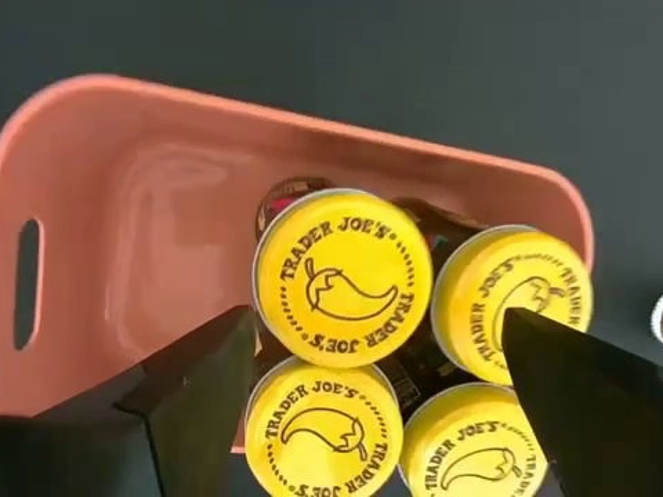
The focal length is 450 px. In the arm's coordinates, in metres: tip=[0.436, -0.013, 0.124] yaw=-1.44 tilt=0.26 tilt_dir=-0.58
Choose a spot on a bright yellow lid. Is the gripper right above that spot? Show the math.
Bright yellow lid: pixel (341, 261)
Where the gripper would land: (368, 309)
Error right in the picture ~ -0.007 m
Error up in the picture ~ 0.013 m
Picture right, in the arm's axes = (cos(yaw), sin(yaw)) = (cos(-1.44), sin(-1.44)) = (0.130, -0.991)
Picture up, in the arm's axes = (-sin(yaw), cos(yaw)) = (0.991, 0.130)
Move = error right * picture right + error up * picture up = -0.007 * (0.130, -0.991) + 0.013 * (0.991, 0.130) = (0.012, 0.009) m
New position = tip + move = (0.436, -0.013) + (0.012, 0.009) = (0.448, -0.004) m
Length of the move = sqrt(0.012**2 + 0.009**2) = 0.015 m
Lined up (within 0.02 m)? 0.015 < 0.02, so yes
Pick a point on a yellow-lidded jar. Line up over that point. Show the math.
Yellow-lidded jar: pixel (513, 268)
Where the gripper would land: (368, 309)
Error right in the picture ~ 0.044 m
Error up in the picture ~ 0.009 m
Picture right, in the arm's axes = (cos(yaw), sin(yaw)) = (cos(-1.44), sin(-1.44)) = (0.130, -0.991)
Picture up, in the arm's axes = (-sin(yaw), cos(yaw)) = (0.991, 0.130)
Move = error right * picture right + error up * picture up = 0.044 * (0.130, -0.991) + 0.009 * (0.991, 0.130) = (0.015, -0.042) m
New position = tip + move = (0.436, -0.013) + (0.015, -0.042) = (0.451, -0.055) m
Length of the move = sqrt(0.015**2 + (-0.042)**2) = 0.045 m
Lined up to begin with (within 0.02 m)? 0.045 >= 0.02, so no
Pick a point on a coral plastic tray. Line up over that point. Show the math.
Coral plastic tray: pixel (138, 164)
Where the gripper would land: (368, 309)
Error right in the picture ~ -0.082 m
Error up in the picture ~ 0.040 m
Picture right, in the arm's axes = (cos(yaw), sin(yaw)) = (cos(-1.44), sin(-1.44)) = (0.130, -0.991)
Picture up, in the arm's axes = (-sin(yaw), cos(yaw)) = (0.991, 0.130)
Move = error right * picture right + error up * picture up = -0.082 * (0.130, -0.991) + 0.040 * (0.991, 0.130) = (0.029, 0.086) m
New position = tip + move = (0.436, -0.013) + (0.029, 0.086) = (0.465, 0.073) m
Length of the move = sqrt(0.029**2 + 0.086**2) = 0.091 m
Lined up to begin with (within 0.02 m)? 0.091 >= 0.02, so no
